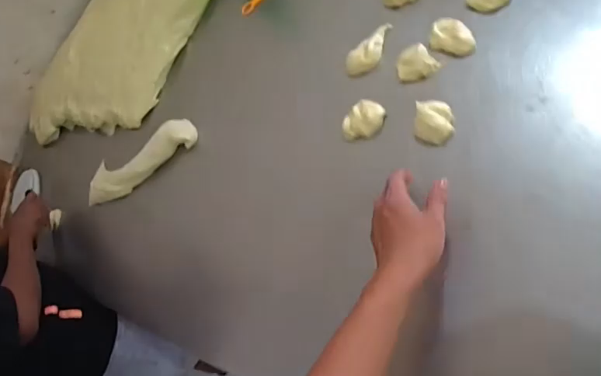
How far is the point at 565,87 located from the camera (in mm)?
545

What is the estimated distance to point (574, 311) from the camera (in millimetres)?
464

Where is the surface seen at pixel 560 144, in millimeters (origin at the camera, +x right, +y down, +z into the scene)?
(312, -60, 523)

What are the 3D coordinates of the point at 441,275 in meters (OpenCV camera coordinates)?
(0.177, 0.110, 0.575)

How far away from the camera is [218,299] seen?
0.952m

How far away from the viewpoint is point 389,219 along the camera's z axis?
492 mm

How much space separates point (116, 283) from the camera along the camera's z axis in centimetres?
101.6

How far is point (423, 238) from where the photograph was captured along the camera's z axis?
0.478 meters

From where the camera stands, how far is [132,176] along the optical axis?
3.020 feet

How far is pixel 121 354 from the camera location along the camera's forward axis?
1083 millimetres

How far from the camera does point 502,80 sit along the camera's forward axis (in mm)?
598
